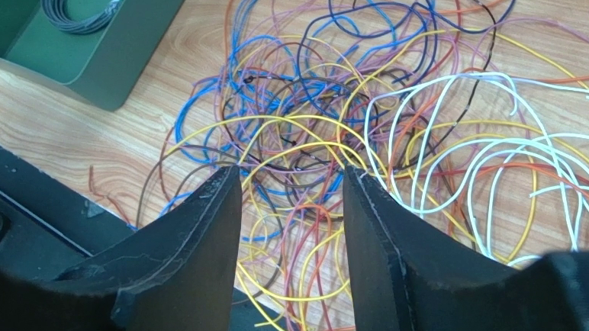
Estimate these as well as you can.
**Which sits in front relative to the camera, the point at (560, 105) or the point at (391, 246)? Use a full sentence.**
Between the point at (560, 105) and the point at (391, 246), the one closer to the camera is the point at (391, 246).

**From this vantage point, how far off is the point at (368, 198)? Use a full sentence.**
From the look of it, the point at (368, 198) is 11.3 cm from the camera.

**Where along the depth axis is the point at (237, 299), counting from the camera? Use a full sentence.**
The distance between the lens and the point at (237, 299) is 34.8 cm.

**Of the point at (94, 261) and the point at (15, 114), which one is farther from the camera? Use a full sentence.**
Of the two, the point at (15, 114) and the point at (94, 261), the farther is the point at (15, 114).

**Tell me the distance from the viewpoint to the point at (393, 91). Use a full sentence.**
The point at (393, 91) sits 34.6 cm from the camera.

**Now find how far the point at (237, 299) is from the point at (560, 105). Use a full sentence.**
In the real scene, the point at (560, 105) and the point at (237, 299) are separated by 25.1 cm, point to point.

